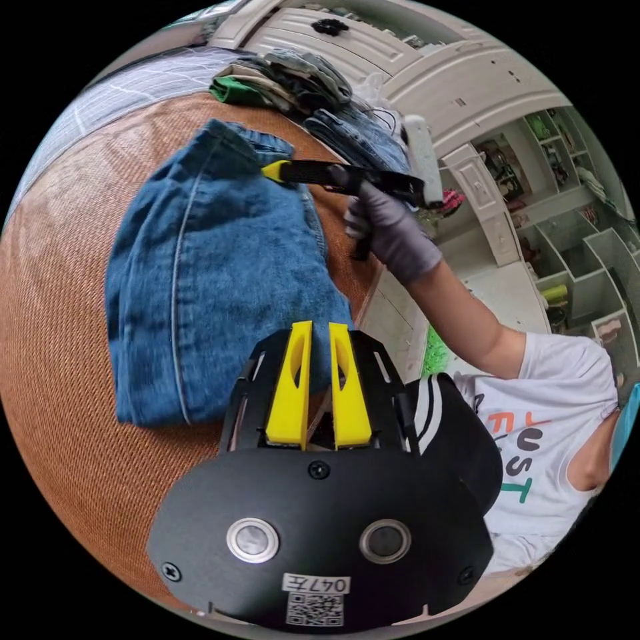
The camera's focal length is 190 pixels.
Operator: Please compute the straight-line distance between the surface at <449, 245> and the surface at <331, 203>.
Robot: About 3.963 metres
Operator: Please compute the straight-line distance between the surface at <183, 464> and the surface at <363, 288>.
Robot: About 0.677 metres
Operator: Please compute the straight-line distance between the surface at <361, 295> and the surface at <335, 237>.
Robot: About 0.220 metres
